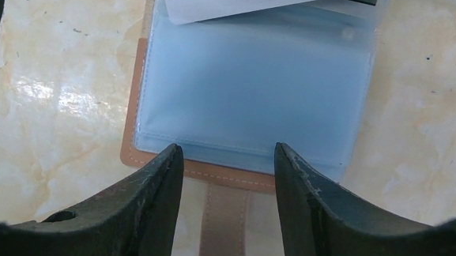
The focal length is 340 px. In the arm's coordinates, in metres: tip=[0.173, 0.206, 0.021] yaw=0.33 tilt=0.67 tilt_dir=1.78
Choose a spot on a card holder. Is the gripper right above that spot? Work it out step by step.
Card holder: at (257, 76)
Where the gripper would land: (228, 151)
Error right in the image: about 0.012 m
Error up in the image: about 0.033 m
Image right, in the arm's axes = (cos(yaw), sin(yaw)) = (cos(0.33), sin(0.33)) = (0.946, 0.324)
Image up, in the arm's axes = (-sin(yaw), cos(yaw)) = (-0.324, 0.946)
Move = error right * image right + error up * image up = 0.012 * (0.946, 0.324) + 0.033 * (-0.324, 0.946) = (0.001, 0.035) m
New position = tip + move = (0.173, 0.206) + (0.001, 0.035) = (0.174, 0.241) m
Length of the move = sqrt(0.001^2 + 0.035^2) = 0.035 m
Lined up (within 0.02 m)? 0.035 >= 0.02, so no
